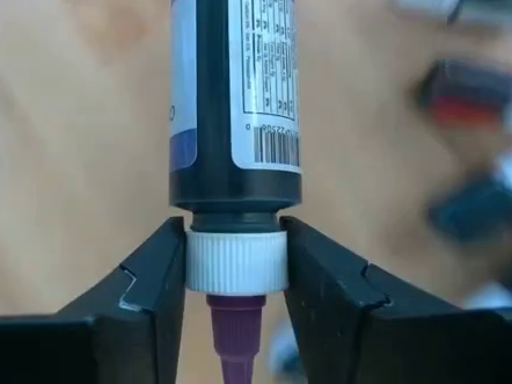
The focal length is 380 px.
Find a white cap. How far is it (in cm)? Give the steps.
Pixel: (235, 261)
Edges: (187, 263), (286, 263)
Span in the image = 286 − 187 = 99 px
Actual span ≈ 2.3 cm
Depth = focal length × actual span ÷ span in the image = 380 × 2.3 ÷ 99 = 8.8 cm
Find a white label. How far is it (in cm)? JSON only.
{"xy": [264, 95], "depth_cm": 8.7}
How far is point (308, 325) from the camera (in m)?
0.081
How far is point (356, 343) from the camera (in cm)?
6.1
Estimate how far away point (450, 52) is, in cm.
13.3
